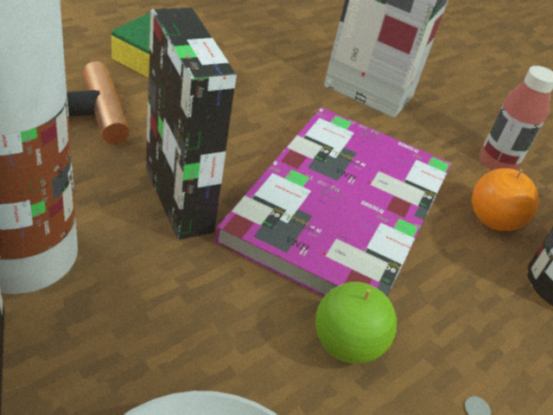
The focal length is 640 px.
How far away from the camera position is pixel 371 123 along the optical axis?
2.463 ft

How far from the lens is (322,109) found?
71.8 centimetres

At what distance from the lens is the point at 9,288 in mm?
498

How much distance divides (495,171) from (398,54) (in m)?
0.179

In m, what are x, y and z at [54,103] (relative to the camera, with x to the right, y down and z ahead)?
(-0.142, -0.067, 0.416)

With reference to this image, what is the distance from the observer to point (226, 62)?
1.564 feet

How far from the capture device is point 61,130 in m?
0.437

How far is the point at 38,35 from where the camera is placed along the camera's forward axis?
374mm

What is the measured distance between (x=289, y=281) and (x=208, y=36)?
21.4 cm

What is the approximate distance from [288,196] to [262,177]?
3.4cm

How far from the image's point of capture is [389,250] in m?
0.575

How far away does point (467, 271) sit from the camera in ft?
1.972

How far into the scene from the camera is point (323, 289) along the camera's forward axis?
0.549 meters

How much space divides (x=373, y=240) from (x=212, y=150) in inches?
6.78

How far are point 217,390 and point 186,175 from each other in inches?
6.64

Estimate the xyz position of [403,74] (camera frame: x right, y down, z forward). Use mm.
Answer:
(145, -151, 727)

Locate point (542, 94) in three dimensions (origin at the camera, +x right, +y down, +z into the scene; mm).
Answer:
(275, -117, 658)
